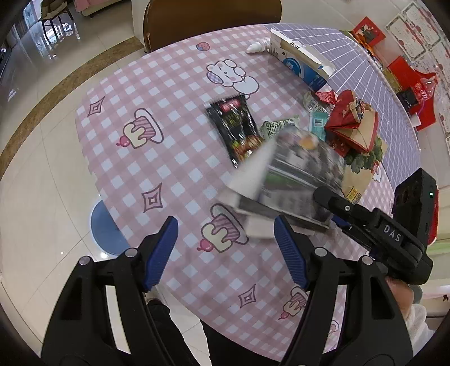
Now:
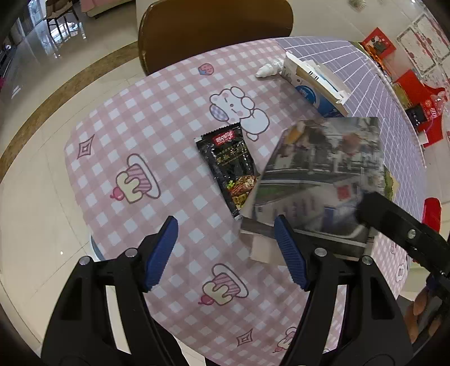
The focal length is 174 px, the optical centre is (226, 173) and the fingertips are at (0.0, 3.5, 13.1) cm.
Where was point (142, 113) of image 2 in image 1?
[148, 78]
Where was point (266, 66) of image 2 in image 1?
[255, 43]
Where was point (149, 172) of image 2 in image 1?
[154, 122]
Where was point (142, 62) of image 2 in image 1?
[146, 43]
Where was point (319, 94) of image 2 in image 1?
[303, 63]
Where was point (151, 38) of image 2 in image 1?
[155, 22]
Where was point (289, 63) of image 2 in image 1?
[274, 38]
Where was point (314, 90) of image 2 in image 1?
[298, 60]
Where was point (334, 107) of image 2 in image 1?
[317, 73]
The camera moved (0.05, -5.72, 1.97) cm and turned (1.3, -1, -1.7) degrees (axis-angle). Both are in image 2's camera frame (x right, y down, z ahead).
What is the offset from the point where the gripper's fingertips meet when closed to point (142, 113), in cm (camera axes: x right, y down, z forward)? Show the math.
Same point in image 1: (148, 78)
Lens distortion: too large to triangulate
Depth ≈ 17.9 cm
Right of the camera ≈ -9.9 cm
Down from the camera ≈ -7.0 cm
From the fingertips = (right, down, depth) - fingertips = (-9.9, -7.0, 17.9) - (0.0, 3.5, 13.1) = (-9.9, -10.5, 4.8) cm
Would closing now pinch that exact spot? no
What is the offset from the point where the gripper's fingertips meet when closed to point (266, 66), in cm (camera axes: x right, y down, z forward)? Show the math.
Same point in image 1: (255, 43)
Lens distortion: too large to triangulate
Depth ≈ 23.0 cm
Right of the camera ≈ 6.3 cm
Down from the camera ≈ -16.8 cm
From the fingertips = (right, down, depth) - fingertips = (6.3, -16.8, 23.0) - (0.0, 3.5, 13.1) = (6.3, -20.3, 9.9) cm
Would closing now pinch that exact spot? no
